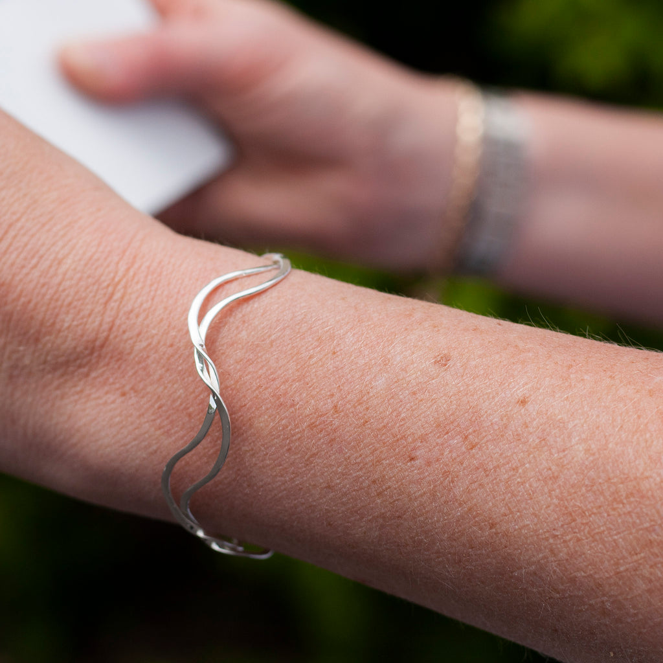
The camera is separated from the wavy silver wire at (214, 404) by 19.6 centimetres.
